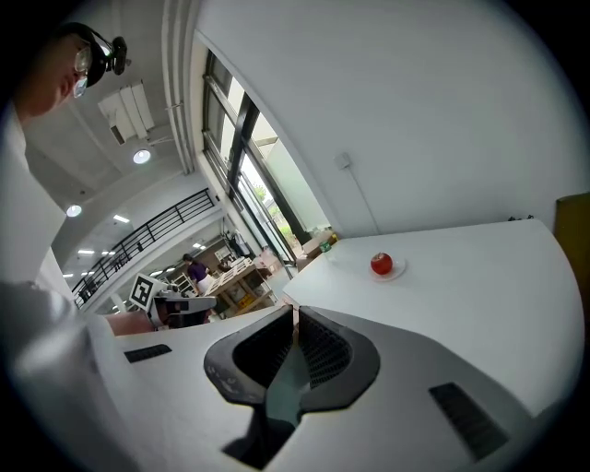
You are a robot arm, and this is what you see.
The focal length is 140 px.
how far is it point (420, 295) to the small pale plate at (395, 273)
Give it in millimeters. 131 millimeters
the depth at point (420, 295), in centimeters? 27.9 centimeters
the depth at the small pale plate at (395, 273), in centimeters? 40.7 centimeters
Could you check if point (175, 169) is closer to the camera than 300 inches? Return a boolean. true
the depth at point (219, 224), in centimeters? 442.5 centimeters
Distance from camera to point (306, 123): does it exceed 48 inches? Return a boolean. false
